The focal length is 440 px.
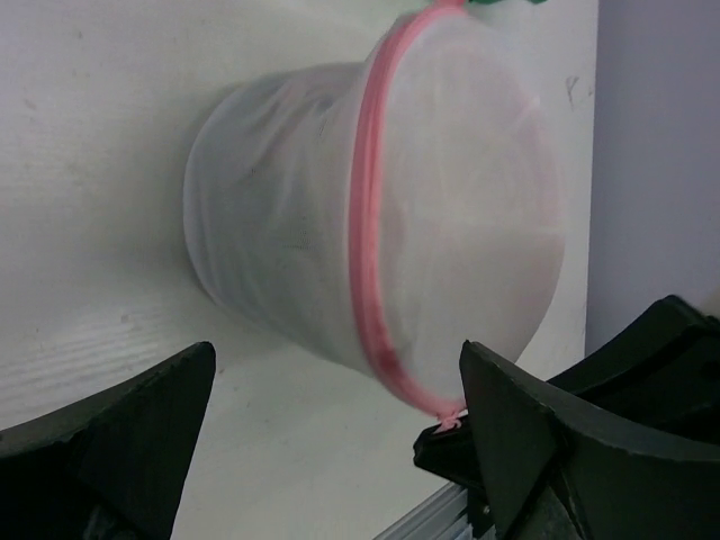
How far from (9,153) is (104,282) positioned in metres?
0.068

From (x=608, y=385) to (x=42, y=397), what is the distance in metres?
0.249

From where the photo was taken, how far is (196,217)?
0.240 metres

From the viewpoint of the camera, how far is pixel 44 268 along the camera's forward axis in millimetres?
199

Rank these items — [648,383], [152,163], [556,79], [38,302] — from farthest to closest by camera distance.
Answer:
[556,79] → [152,163] → [38,302] → [648,383]

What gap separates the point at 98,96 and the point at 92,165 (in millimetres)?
34

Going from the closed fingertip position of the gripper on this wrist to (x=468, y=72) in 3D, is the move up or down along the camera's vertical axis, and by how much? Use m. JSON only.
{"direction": "up", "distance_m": 0.104}

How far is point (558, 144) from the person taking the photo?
1.882ft

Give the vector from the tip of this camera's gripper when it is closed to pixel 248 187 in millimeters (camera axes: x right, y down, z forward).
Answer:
(-46, -64, 52)

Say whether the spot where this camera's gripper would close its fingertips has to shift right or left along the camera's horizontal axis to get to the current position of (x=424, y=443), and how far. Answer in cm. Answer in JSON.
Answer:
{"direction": "right", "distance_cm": 3.2}

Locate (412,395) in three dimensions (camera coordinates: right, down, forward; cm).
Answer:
(1.7, 4.6, 16.6)

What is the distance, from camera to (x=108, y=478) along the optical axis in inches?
3.22

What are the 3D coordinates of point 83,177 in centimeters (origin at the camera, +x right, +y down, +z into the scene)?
(-13.5, -4.6, 20.7)

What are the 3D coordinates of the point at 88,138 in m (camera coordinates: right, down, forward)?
(-0.133, -0.064, 0.207)

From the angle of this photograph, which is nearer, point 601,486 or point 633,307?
point 601,486

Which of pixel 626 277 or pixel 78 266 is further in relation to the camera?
pixel 626 277

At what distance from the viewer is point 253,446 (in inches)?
11.25

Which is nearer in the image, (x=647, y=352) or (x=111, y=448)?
(x=111, y=448)

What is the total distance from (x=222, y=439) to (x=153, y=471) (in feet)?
0.600

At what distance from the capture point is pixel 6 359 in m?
0.192

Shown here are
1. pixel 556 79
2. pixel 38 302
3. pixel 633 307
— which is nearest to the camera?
pixel 38 302

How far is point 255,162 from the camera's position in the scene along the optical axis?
0.641 ft

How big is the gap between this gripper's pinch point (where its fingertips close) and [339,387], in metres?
0.197

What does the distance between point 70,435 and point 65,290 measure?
0.539 feet

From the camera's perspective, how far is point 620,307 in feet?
2.327

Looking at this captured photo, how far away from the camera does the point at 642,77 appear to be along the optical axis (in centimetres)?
64.7

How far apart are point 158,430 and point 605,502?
0.092 metres
